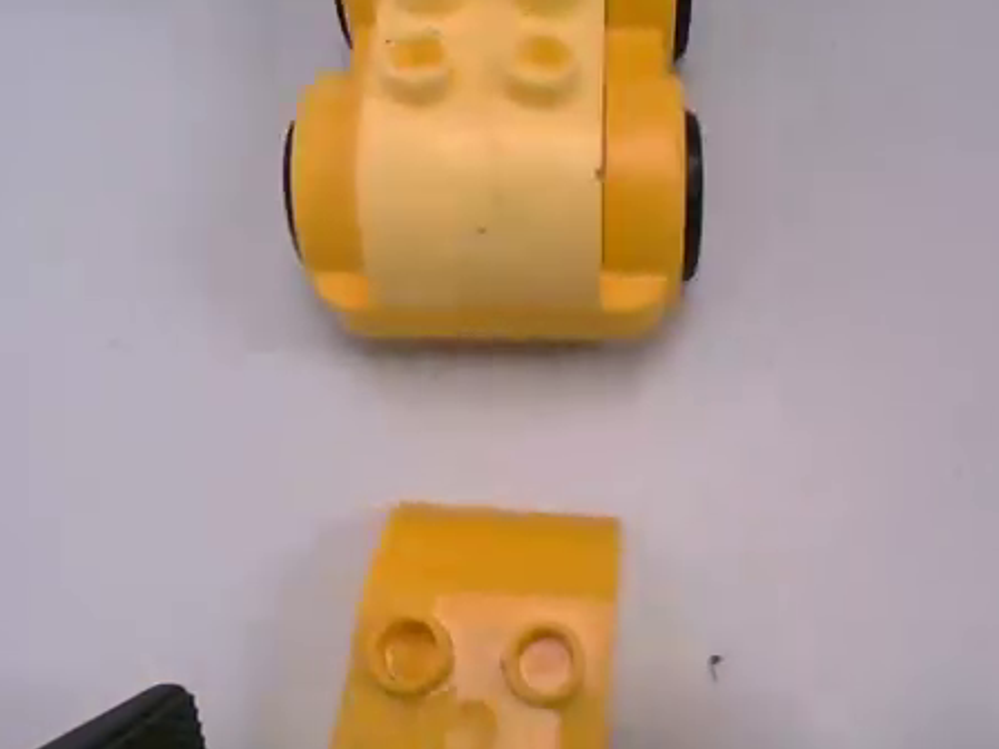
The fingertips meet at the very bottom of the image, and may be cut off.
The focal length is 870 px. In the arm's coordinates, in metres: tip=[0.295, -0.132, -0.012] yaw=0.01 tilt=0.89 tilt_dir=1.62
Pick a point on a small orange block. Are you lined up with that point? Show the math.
Small orange block: pixel (469, 741)
Going straight down, the gripper lands at: (626, 734)
Gap right in the picture ≈ -0.018 m
Gap up in the picture ≈ -0.001 m
Picture right, in the arm's axes = (cos(yaw), sin(yaw)) = (cos(0.01), sin(0.01)) = (1.000, 0.010)
Picture up, in the arm's axes = (-sin(yaw), cos(yaw)) = (-0.010, 1.000)
Move = gap right * picture right + gap up * picture up = -0.018 * (1.000, 0.010) + (-0.001) * (-0.010, 1.000) = (-0.018, -0.001) m
Goal = tip + move = (0.295, -0.132) + (-0.018, -0.001) = (0.277, -0.133) m
Length of the move = sqrt((-0.018)^2 + (-0.001)^2) = 0.018 m
Lined up (within 0.02 m)? 0.018 < 0.02, so yes
